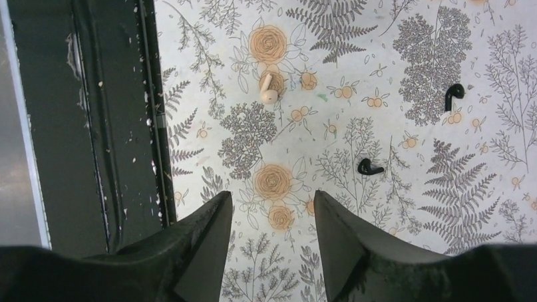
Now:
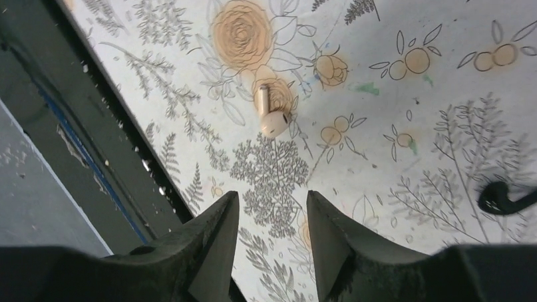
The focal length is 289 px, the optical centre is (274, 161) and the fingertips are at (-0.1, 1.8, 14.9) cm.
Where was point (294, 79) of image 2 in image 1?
[288, 78]
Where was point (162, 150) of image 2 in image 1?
[170, 89]
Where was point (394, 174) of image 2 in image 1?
[322, 147]
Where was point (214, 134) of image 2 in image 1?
[222, 92]
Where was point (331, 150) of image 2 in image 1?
[293, 124]
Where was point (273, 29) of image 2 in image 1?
[287, 49]
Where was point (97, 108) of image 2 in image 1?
[125, 39]
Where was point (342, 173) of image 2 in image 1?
[295, 140]
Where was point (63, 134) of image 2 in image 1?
[70, 43]
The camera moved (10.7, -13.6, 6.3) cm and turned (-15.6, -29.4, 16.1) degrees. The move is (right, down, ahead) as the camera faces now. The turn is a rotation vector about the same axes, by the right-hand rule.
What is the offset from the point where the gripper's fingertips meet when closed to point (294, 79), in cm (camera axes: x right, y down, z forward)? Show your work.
Same point in image 1: (288, 78)
Lens distortion: small
Corrected for the turn = (288, 78) rotated by (15.6, 29.4, -16.1) degrees = (421, -67)
Disparity in y = -67 - 79 = -146 px
Pixels from centre = -67 - 161 = -228 px
Depth = (focal length · move down - pixels from centre · move ahead) / disparity = (289 · (-13.6) - (-228) · 6.3) / (-146) = (-3930.4 - (-1436.4)) / (-146) = -2494 / (-146) = 17.1 cm
Right of the camera = (x - centre x) · depth / focal length = (294 - 274) · 17.1 / 289 = 1.2 cm
Down from the camera = (y - centre y) · depth / focal length = (79 - 161) · 17.1 / 289 = -4.9 cm
From the fingertips = (right, down, depth) - fingertips = (1.2, -4.9, 17.1) - (-0.1, 1.8, 14.9) = (1.3, -6.7, 2.2) cm
Would the fingertips close on that exact spot? no
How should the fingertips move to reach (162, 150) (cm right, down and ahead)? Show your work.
Same point in image 1: (170, 89)
Lens distortion: small
Corrected for the turn = (170, 89) rotated by (15.6, 29.4, -16.1) degrees = (291, 18)
Disparity in y = 18 - 150 = -132 px
Pixels from centre = 18 - 161 = -143 px
Depth = (focal length · move down - pixels from centre · move ahead) / disparity = (289 · (-13.6) - (-143) · 6.3) / (-132) = (-3930.4 - (-900.9)) / (-132) = -3029.5 / (-132) = 23.0 cm
Right of the camera = (x - centre x) · depth / focal length = (162 - 274) · 23.0 / 289 = -8.9 cm
Down from the camera = (y - centre y) · depth / focal length = (150 - 161) · 23.0 / 289 = -0.9 cm
From the fingertips = (right, down, depth) - fingertips = (-8.9, -0.9, 23.0) - (-0.1, 1.8, 14.9) = (-8.8, -2.7, 8.1) cm
Would the fingertips close on that exact spot? no
